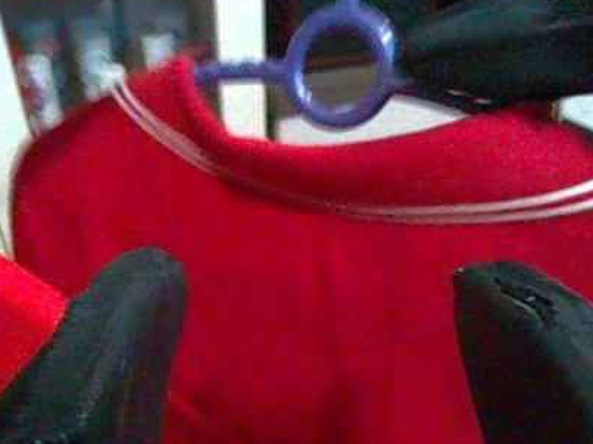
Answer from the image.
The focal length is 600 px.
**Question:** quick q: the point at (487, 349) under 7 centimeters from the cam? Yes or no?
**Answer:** no

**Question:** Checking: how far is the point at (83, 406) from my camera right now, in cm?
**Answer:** approx. 6.0 centimeters

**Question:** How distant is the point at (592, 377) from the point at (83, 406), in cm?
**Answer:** approx. 5.5 centimeters

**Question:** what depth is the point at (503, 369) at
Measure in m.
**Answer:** approx. 0.081 meters

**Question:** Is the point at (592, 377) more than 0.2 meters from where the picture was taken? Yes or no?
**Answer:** no

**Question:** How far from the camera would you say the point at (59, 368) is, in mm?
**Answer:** approx. 65 millimeters

